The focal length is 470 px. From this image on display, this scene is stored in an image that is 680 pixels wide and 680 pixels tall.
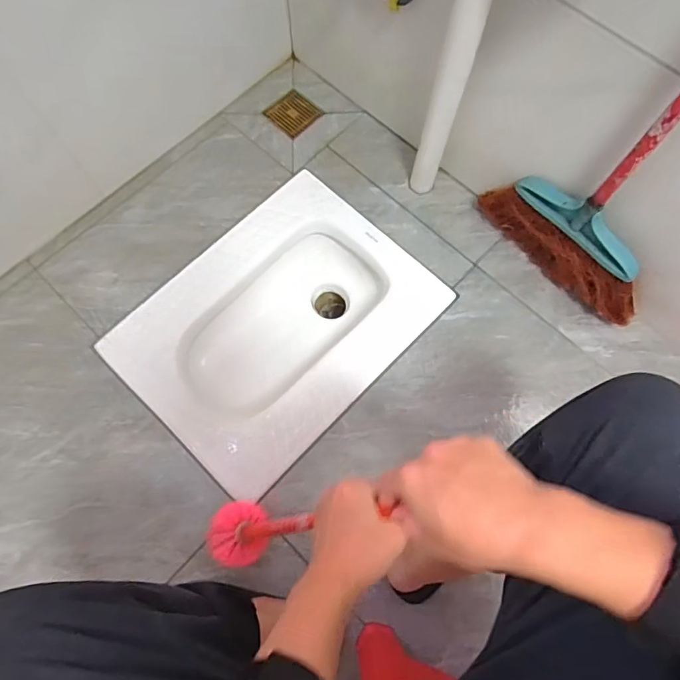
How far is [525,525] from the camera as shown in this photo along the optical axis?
0.947 ft

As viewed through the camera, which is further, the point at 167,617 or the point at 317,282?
the point at 317,282

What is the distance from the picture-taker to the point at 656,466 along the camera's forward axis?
15.01 inches

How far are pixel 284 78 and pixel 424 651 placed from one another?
1.141 m

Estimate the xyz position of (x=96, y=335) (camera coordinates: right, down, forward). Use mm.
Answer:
(-446, -8, 861)

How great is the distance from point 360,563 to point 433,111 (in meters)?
0.702

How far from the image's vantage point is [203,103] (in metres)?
0.983

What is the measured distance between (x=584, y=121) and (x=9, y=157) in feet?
2.993

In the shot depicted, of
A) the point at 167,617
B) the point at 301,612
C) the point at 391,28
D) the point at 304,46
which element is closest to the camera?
the point at 301,612

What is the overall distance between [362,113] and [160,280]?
55.5cm

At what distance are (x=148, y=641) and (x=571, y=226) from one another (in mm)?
810

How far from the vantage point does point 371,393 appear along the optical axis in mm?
837

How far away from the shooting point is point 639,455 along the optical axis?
0.390 meters

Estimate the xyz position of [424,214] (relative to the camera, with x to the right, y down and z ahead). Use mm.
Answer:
(173, -257, 960)

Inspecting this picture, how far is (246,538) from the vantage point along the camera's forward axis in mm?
707

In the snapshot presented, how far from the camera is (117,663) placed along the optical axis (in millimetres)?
349

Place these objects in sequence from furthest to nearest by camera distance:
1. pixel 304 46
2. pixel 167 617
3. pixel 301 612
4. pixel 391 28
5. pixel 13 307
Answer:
pixel 304 46 → pixel 13 307 → pixel 391 28 → pixel 167 617 → pixel 301 612

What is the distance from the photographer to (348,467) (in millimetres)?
785

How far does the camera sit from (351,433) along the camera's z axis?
2.650ft

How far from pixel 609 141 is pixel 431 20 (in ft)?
1.068

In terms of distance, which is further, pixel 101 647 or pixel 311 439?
pixel 311 439

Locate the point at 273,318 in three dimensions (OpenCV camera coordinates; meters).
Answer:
(-0.137, -0.044, 0.965)

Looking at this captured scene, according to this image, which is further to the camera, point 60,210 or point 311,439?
point 60,210
